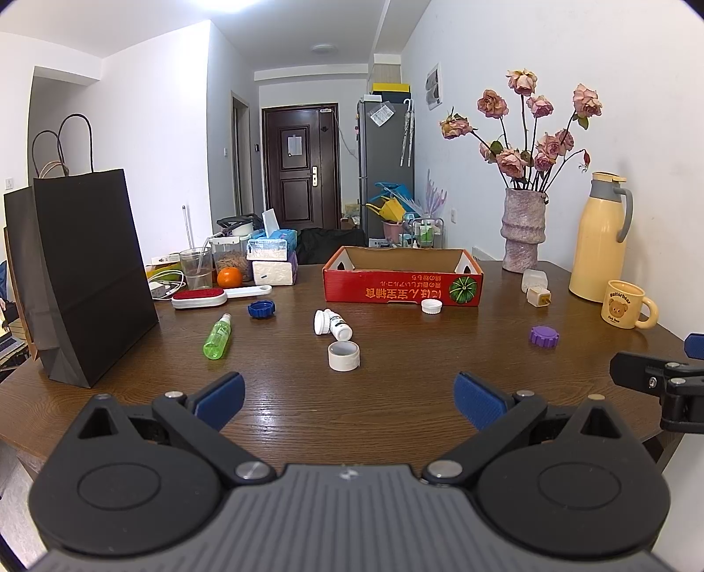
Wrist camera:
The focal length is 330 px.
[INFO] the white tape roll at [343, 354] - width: 4.4 centimetres
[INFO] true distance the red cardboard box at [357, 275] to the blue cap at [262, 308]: 20.2 centimetres
